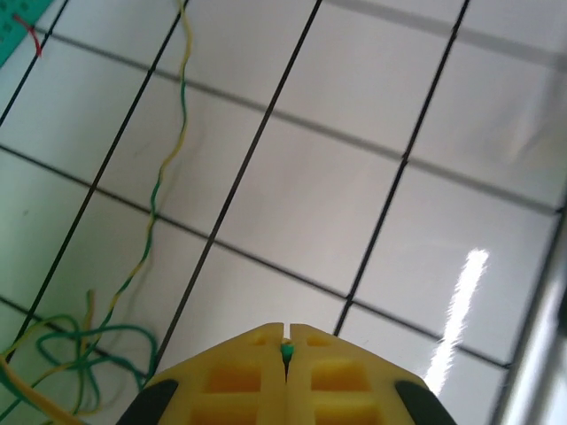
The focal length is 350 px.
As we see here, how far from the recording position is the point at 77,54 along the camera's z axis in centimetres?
27.9

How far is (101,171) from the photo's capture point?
0.26 metres

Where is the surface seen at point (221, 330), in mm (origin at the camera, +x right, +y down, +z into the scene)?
(-39, 76, 229)

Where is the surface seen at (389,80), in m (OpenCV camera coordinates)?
(0.075, -0.094, 0.244)

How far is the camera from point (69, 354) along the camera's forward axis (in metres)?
0.24

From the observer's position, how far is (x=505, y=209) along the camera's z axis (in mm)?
221

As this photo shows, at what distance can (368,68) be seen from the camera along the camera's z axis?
0.25 m

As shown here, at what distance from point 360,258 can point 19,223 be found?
250 mm

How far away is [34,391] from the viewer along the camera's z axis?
0.776 ft

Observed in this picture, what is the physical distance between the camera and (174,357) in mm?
230

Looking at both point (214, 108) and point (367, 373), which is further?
point (214, 108)

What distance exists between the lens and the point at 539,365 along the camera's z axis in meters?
0.20

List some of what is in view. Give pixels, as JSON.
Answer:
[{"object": "green cable", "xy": [286, 351]}, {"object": "yellow-green cable", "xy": [160, 177]}]

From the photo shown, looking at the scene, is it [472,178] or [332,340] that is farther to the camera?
[472,178]

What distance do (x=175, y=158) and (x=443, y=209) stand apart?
0.19m

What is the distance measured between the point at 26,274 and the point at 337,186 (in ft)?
0.76

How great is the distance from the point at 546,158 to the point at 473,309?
0.11m
